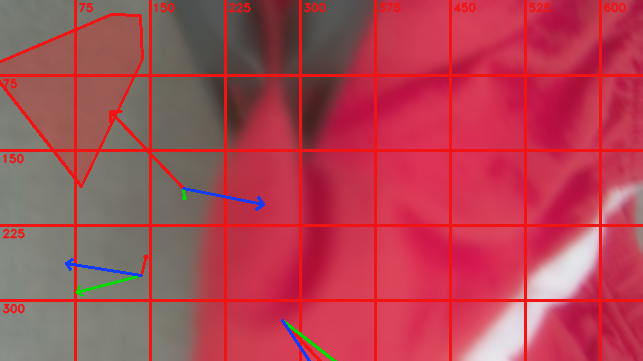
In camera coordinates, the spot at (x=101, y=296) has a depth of 13 centimetres.
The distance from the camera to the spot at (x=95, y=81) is 13 centimetres.
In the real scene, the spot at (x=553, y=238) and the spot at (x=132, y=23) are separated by 13 centimetres, point to point.
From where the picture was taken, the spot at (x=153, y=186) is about 13 centimetres away.
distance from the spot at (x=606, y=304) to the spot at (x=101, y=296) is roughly 15 centimetres
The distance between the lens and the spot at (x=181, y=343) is 14 centimetres.
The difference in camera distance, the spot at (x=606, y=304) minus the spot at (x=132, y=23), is 3 centimetres.
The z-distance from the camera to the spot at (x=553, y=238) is 15 centimetres.
